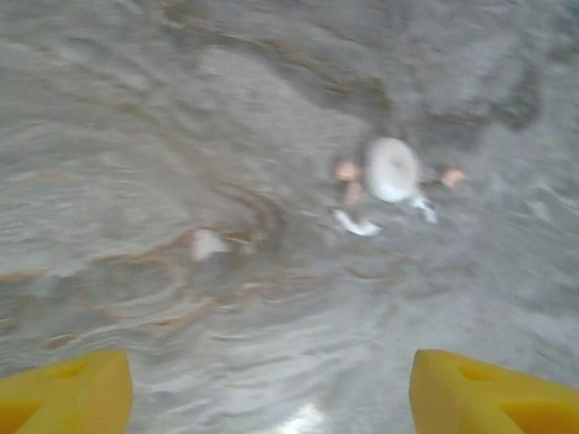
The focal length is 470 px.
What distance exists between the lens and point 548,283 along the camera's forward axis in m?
0.47

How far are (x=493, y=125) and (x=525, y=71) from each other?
10.5cm

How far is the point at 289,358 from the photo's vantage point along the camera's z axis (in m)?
0.29

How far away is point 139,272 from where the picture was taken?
0.25 metres

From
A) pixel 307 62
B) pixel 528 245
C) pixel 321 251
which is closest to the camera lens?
pixel 321 251

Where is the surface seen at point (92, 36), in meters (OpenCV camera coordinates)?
(-0.114, -0.105, 0.259)

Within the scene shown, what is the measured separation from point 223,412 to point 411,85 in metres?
0.30

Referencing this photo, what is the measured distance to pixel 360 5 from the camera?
0.39 meters

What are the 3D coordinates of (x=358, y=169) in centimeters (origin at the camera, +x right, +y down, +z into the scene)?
(5.1, -3.6, 35.3)

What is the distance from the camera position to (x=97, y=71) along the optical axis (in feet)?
0.84

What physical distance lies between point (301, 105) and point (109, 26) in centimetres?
13.8

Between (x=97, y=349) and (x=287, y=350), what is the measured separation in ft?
0.38

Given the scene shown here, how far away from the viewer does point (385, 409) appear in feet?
1.08

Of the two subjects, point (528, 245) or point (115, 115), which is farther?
point (528, 245)

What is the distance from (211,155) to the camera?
0.946 feet

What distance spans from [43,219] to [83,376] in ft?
0.58

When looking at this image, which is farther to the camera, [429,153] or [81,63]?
[429,153]

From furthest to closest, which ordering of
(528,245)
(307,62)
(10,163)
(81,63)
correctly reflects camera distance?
(528,245) > (307,62) > (81,63) > (10,163)

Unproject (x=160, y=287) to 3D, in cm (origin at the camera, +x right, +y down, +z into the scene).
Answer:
(-7.2, 4.0, 25.7)

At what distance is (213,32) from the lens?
305 mm

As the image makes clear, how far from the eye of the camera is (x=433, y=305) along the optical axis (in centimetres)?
37.2

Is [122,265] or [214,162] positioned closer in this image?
[122,265]

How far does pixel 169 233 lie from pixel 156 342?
60mm
